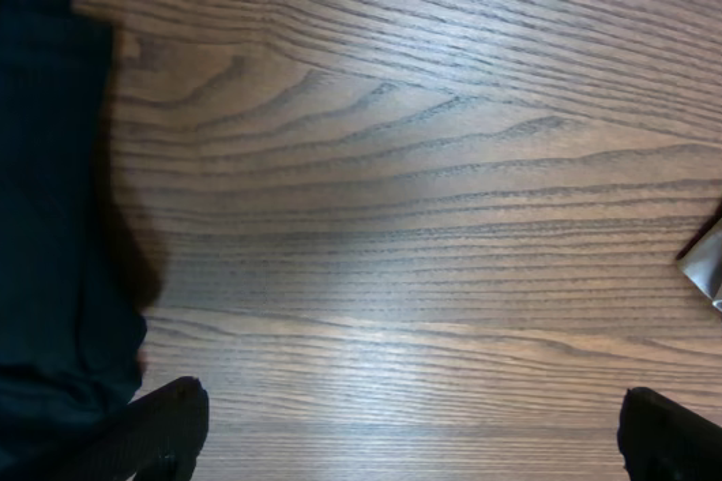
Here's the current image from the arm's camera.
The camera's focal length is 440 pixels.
Aligning the TCP with the black garment at (63, 327) requires a shift to the left.
Projected onto the approach axis, the distance from the fingertips to the black garment at (63, 327) comes to 2.8 inches.
